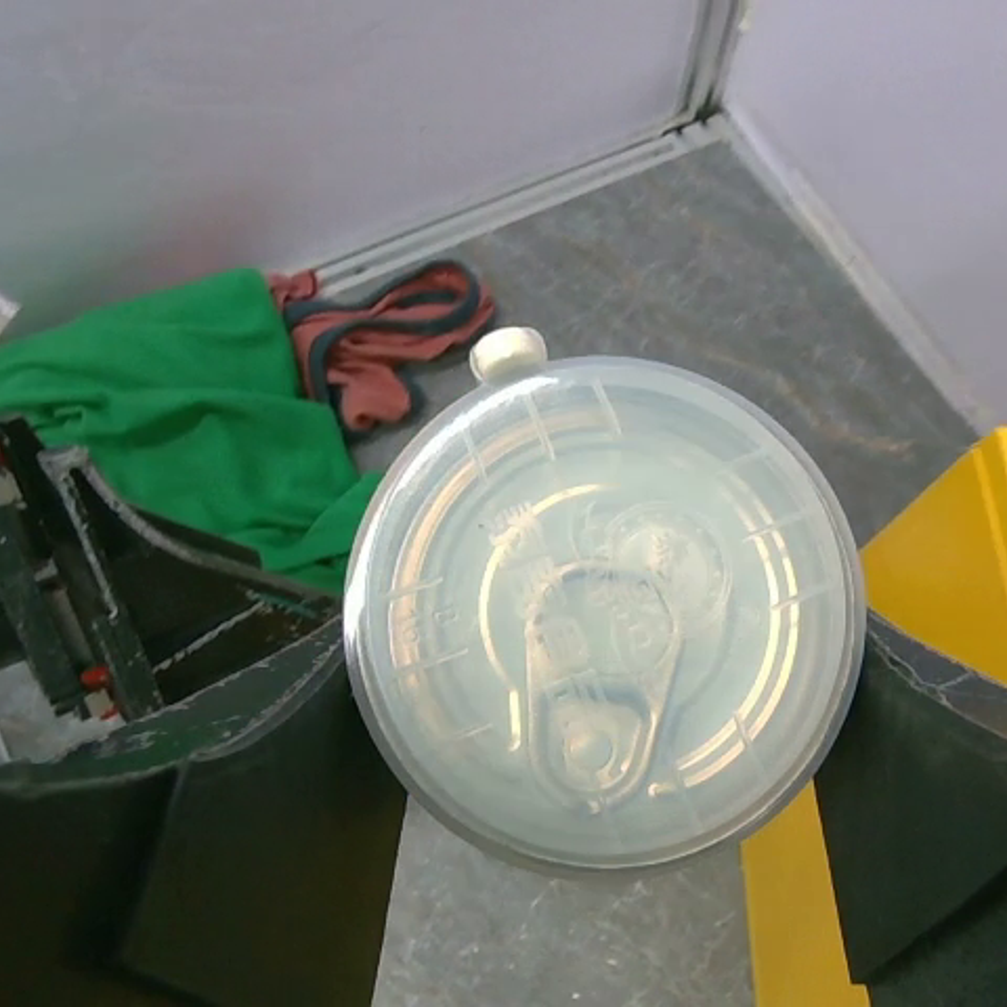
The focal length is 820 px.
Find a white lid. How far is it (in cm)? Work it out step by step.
Pixel: (605, 588)
Opposite edges: (354, 550), (855, 683)
Span in pixels = √((855 − 354)² + (683 − 550)²) = 518 px
Real span ≈ 6.3 cm
Depth = focal length × real span / span in pixels = 820 × 6.3 / 518 = 10.0 cm
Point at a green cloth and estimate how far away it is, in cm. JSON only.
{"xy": [175, 382], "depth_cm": 52.8}
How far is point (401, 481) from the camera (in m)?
0.101
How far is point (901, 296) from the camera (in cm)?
69.5
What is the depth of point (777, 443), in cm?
10.5
